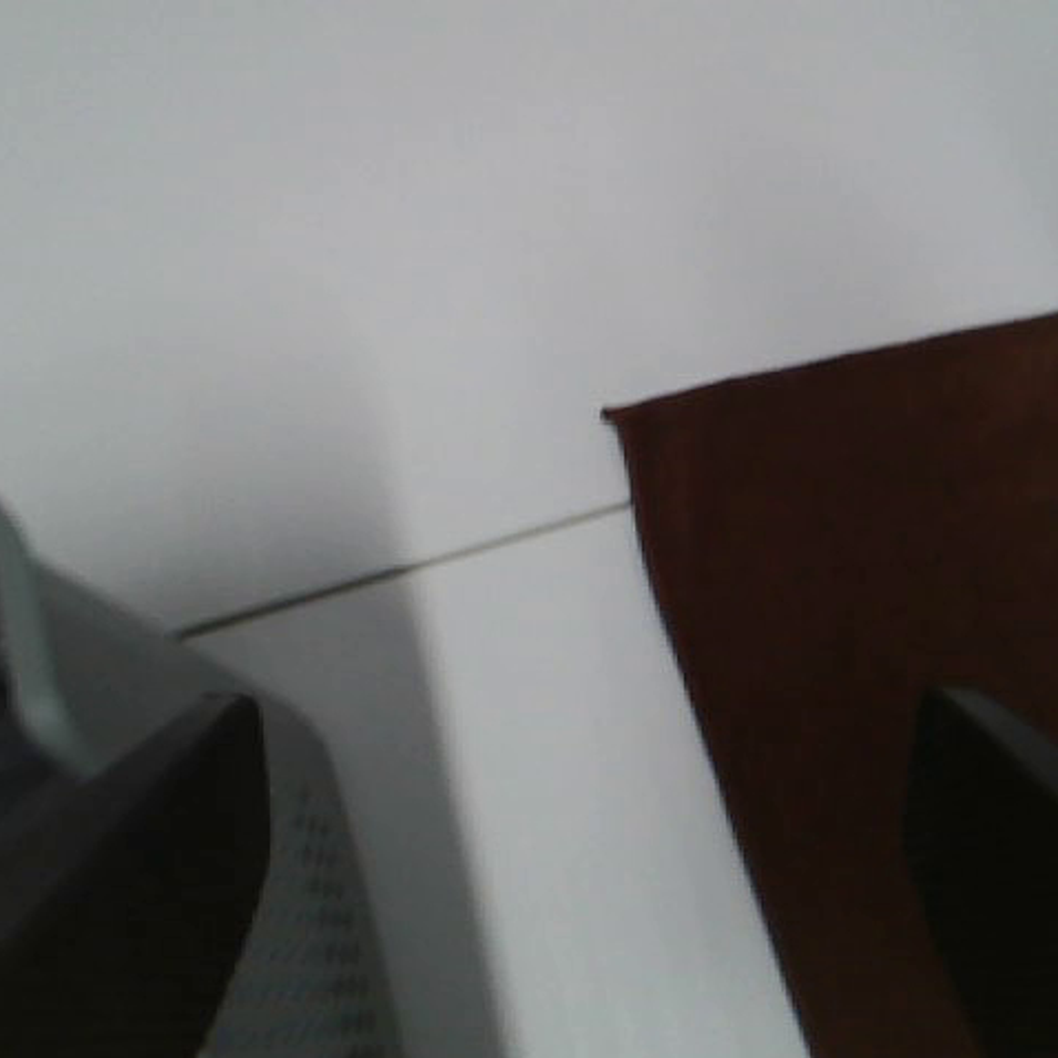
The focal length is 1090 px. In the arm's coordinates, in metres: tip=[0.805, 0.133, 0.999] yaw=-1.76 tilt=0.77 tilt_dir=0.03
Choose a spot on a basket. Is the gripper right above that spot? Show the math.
Basket: pixel (14, 642)
Spot straight below the gripper: (726, 876)
Offset right in the picture ≈ -0.134 m
Offset up in the picture ≈ 0.037 m
Picture right, in the arm's axes = (cos(yaw), sin(yaw)) = (cos(-1.76), sin(-1.76)) = (-0.188, -0.982)
Picture up, in the arm's axes = (-sin(yaw), cos(yaw)) = (0.982, -0.188)
Move = offset right × picture right + offset up × picture up = -0.134 × (-0.188, -0.982) + 0.037 × (0.982, -0.188) = (0.062, 0.125) m
Goal = tip + move = (0.805, 0.133) + (0.062, 0.125) = (0.867, 0.258) m
Length of the move = √(0.062² + 0.125²) = 0.140 m
Lined up (within 0.02 m)? 0.140 ≥ 0.02, so no
